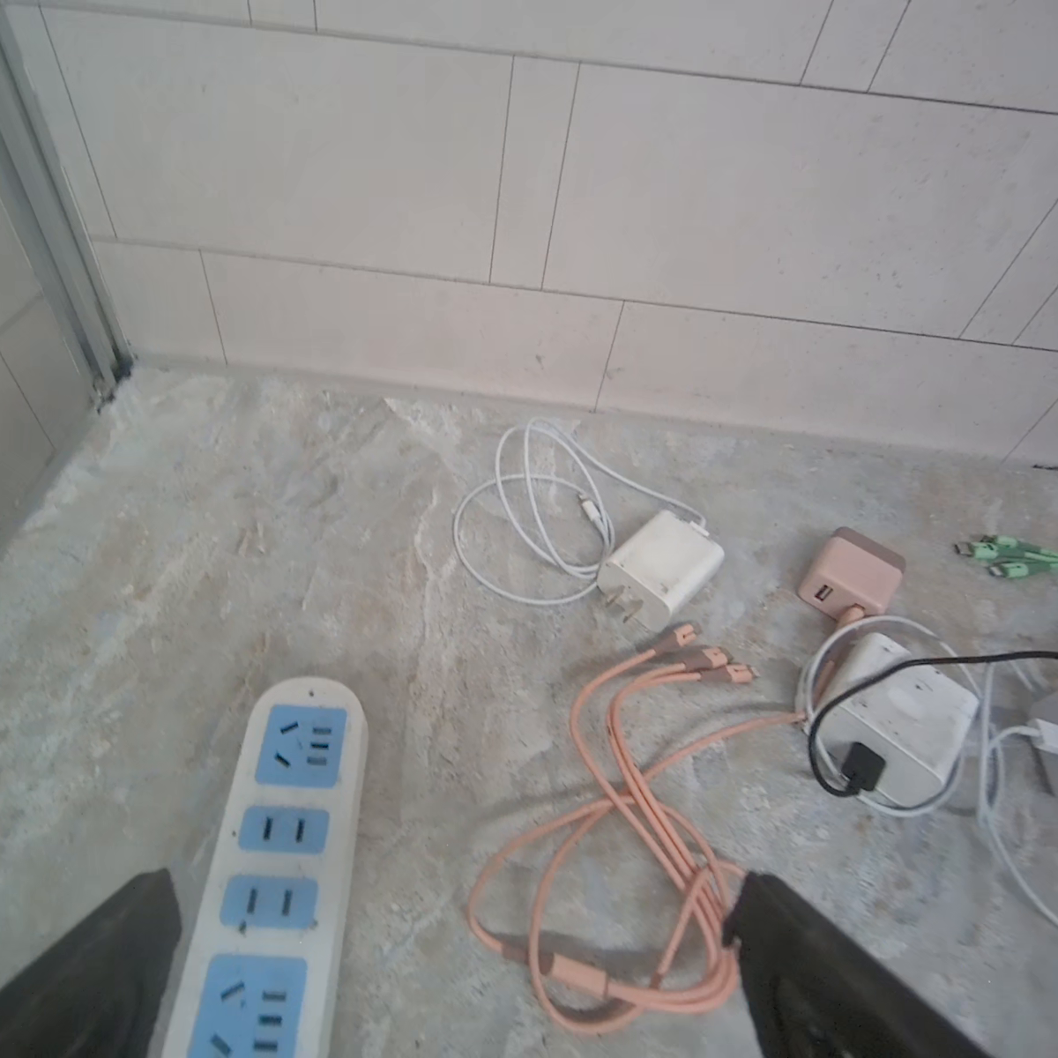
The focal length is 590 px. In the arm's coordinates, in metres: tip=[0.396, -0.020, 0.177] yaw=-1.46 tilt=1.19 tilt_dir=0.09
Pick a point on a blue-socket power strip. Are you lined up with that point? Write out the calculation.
Blue-socket power strip: at (290, 852)
Spot straight below the gripper: (418, 1032)
Gap right in the image ~ -0.053 m
Gap up in the image ~ 0.050 m
Image right, in the arm's axes = (cos(yaw), sin(yaw)) = (cos(-1.46), sin(-1.46)) = (0.111, -0.994)
Image up, in the arm's axes = (-sin(yaw), cos(yaw)) = (0.994, 0.111)
Move = gap right * image right + gap up * image up = -0.053 * (0.111, -0.994) + 0.050 * (0.994, 0.111) = (0.044, 0.058) m
Goal = tip + move = (0.396, -0.020) + (0.044, 0.058) = (0.440, 0.038) m
Distance to move = sqrt(0.044**2 + 0.058**2) = 0.073 m
Lined up (within 0.02 m)? 0.073 >= 0.02, so no
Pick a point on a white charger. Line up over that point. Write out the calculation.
White charger: at (660, 567)
Spot straight below the gripper: (418, 1032)
Gap right in the image ~ 0.128 m
Gap up in the image ~ 0.194 m
Image right, in the arm's axes = (cos(yaw), sin(yaw)) = (cos(-1.46), sin(-1.46)) = (0.111, -0.994)
Image up, in the arm's axes = (-sin(yaw), cos(yaw)) = (0.994, 0.111)
Move = gap right * image right + gap up * image up = 0.128 * (0.111, -0.994) + 0.194 * (0.994, 0.111) = (0.207, -0.106) m
Goal = tip + move = (0.396, -0.020) + (0.207, -0.106) = (0.603, -0.126) m
Distance to move = sqrt(0.207**2 + (-0.106)**2) = 0.233 m
Lined up before moving (within 0.02 m)? 0.233 >= 0.02, so no
